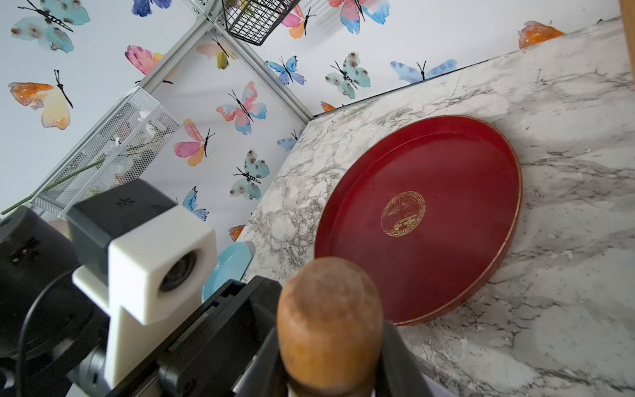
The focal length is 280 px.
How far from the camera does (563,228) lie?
0.814 feet

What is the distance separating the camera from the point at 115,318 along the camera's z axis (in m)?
0.107

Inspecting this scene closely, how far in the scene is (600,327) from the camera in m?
0.200

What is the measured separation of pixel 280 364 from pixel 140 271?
49mm

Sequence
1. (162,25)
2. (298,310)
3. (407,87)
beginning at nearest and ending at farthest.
(298,310) < (407,87) < (162,25)

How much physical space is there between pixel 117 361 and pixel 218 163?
74.2 centimetres

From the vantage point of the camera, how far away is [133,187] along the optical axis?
0.104 metres

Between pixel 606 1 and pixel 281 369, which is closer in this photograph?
pixel 281 369

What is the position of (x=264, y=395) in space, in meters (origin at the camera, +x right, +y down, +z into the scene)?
(-0.013, 0.044, 0.068)

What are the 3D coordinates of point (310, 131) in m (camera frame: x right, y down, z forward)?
(-0.020, -0.191, 0.838)

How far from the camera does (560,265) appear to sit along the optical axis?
236 mm

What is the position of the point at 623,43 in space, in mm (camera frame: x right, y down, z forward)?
(351, -166, 299)

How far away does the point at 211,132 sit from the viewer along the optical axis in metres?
0.805

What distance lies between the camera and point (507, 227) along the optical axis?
0.279 metres

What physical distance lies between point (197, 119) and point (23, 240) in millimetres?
722

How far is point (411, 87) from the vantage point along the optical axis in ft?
1.866

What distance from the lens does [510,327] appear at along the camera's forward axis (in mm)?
240

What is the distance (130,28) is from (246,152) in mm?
401

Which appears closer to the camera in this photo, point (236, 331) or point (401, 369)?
point (401, 369)

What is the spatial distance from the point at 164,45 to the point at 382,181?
0.678 meters

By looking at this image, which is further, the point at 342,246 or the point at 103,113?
the point at 103,113

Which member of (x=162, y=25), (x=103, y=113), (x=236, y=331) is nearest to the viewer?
(x=236, y=331)
